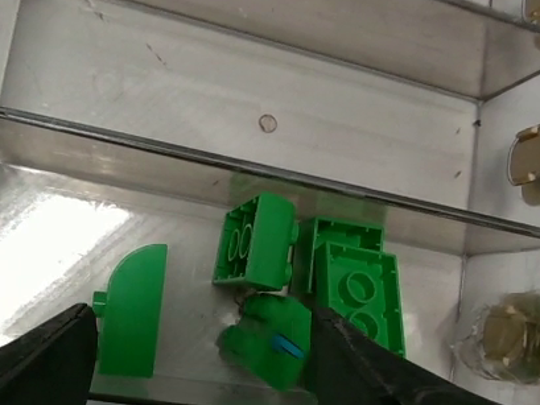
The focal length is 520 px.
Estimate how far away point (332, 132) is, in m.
0.241
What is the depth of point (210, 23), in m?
0.230
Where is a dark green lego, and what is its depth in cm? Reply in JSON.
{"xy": [260, 228], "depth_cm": 17.9}
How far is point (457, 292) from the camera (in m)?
0.251
